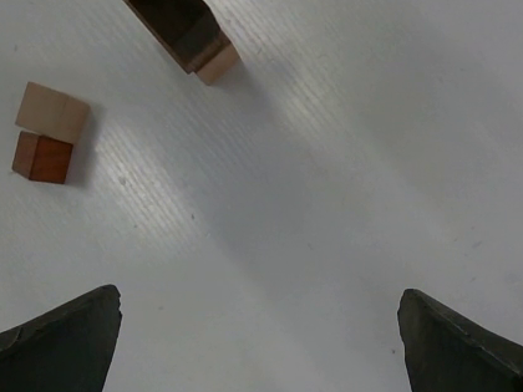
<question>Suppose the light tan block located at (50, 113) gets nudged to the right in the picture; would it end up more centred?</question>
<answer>Yes</answer>
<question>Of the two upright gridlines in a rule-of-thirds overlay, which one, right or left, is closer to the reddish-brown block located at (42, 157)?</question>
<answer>Left</answer>
